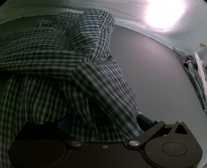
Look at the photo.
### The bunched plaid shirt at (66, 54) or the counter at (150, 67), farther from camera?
the counter

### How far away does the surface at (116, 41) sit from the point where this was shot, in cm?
29.2 centimeters

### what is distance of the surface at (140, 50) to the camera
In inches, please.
12.3 inches

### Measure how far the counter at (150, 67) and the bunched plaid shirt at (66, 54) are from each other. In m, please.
0.240 meters

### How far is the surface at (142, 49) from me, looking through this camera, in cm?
32.2 centimeters

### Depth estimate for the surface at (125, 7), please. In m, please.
0.323 meters

